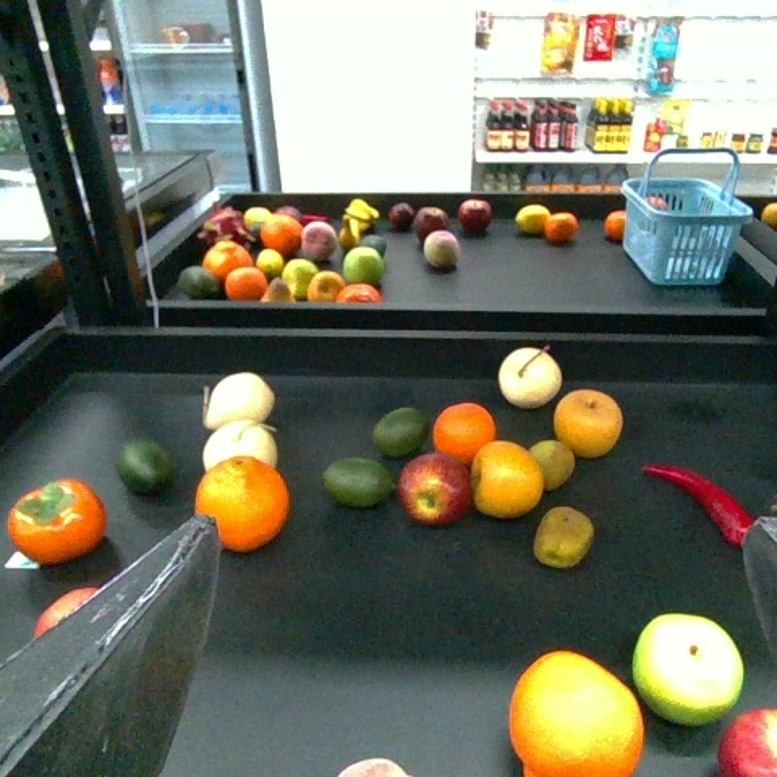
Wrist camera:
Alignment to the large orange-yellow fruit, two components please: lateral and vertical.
Right by 9.4 centimetres / down by 33.9 centimetres

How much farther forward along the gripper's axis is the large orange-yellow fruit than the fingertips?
19.7 centimetres

